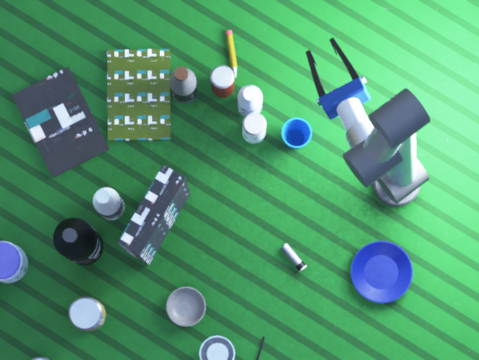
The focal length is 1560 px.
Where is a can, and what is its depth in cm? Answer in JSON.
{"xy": [254, 127], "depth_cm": 347.4}
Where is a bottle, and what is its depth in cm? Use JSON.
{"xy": [108, 203], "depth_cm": 339.6}
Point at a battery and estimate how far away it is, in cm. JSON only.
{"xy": [293, 257], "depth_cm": 355.3}
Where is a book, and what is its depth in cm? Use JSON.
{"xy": [138, 94], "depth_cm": 360.4}
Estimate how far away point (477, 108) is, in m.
3.614
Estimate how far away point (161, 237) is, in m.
3.480
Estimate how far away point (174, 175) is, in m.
3.269
